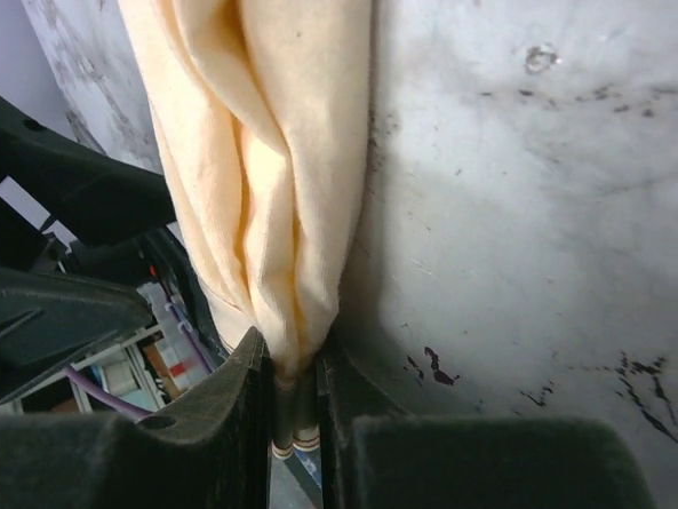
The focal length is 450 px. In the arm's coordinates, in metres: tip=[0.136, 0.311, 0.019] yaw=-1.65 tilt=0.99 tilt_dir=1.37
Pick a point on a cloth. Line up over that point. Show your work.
Cloth: pixel (257, 82)
Going straight down, the gripper lands at: (320, 324)
Error right in the picture ≈ 0.007 m (as if seen from straight overhead; perspective puts the point's pixel left of the landing spot)
Error up in the picture ≈ 0.086 m
Picture right, in the arm's axes = (cos(yaw), sin(yaw)) = (cos(-1.65), sin(-1.65)) = (-0.079, -0.997)
Picture up, in the arm's axes = (-sin(yaw), cos(yaw)) = (0.997, -0.079)
Move = error right × picture right + error up × picture up = 0.007 × (-0.079, -0.997) + 0.086 × (0.997, -0.079) = (0.085, -0.014) m
Goal = tip + move = (0.136, 0.311) + (0.085, -0.014) = (0.221, 0.297) m
Distance to move = √(0.085² + (-0.014)²) = 0.086 m
Lined up to begin with (within 0.02 m)? 0.086 ≥ 0.02, so no
